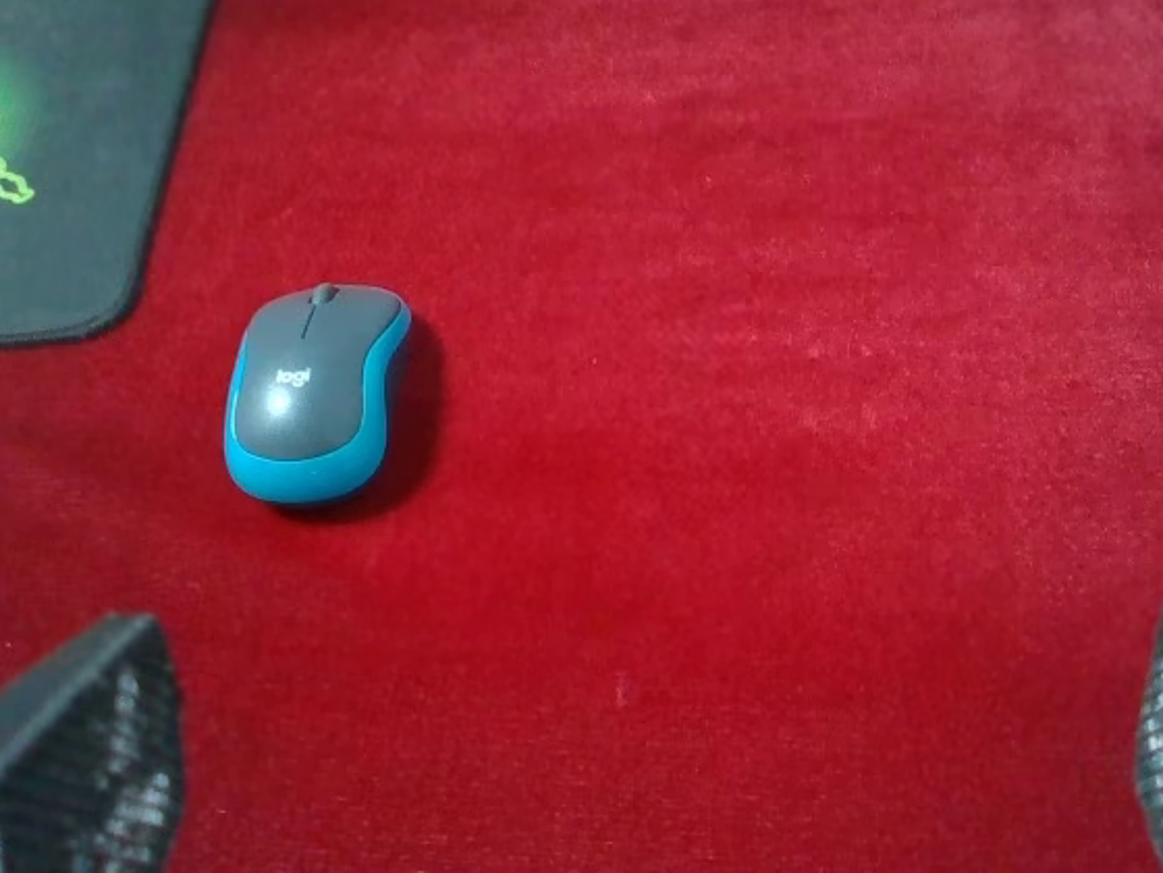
- Let's figure out how wide the mouse is. (in millimetres) Just the number.
= 54
- Looking at this photo, what's the depth of the mouse in millimetres? Just the number.
= 425
